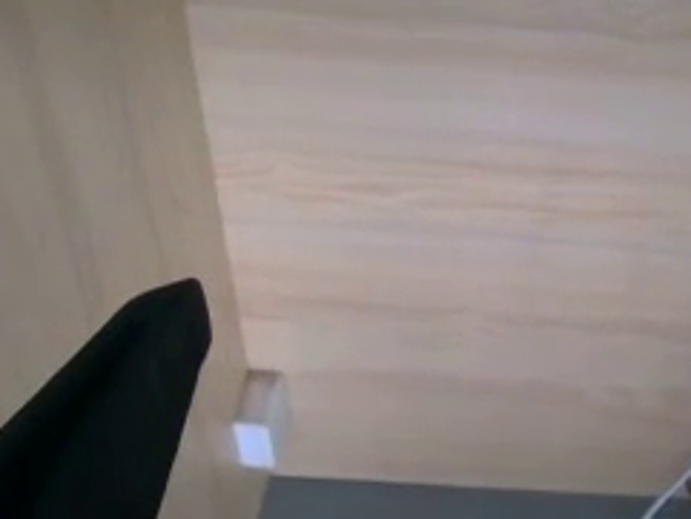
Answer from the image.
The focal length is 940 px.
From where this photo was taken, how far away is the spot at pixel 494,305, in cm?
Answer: 106.0 cm
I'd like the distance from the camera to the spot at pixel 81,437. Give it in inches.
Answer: 4.0 in
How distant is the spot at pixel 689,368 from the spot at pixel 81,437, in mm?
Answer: 1077 mm
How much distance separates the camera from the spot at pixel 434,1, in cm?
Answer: 84.6 cm
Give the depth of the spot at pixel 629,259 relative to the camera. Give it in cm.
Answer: 99.3 cm
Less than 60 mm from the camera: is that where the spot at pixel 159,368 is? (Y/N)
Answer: N
